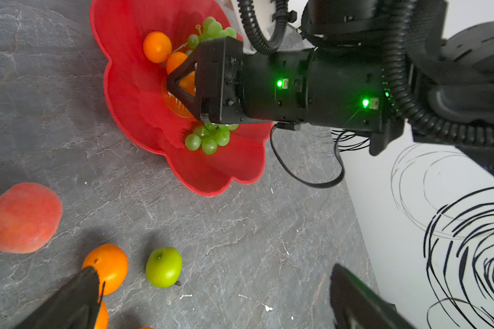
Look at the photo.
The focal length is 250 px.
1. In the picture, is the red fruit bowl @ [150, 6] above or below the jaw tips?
above
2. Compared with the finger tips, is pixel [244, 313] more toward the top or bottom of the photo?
bottom
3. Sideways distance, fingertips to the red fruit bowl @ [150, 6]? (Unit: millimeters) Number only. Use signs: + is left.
73
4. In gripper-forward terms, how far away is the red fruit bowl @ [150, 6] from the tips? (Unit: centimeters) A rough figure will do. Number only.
26
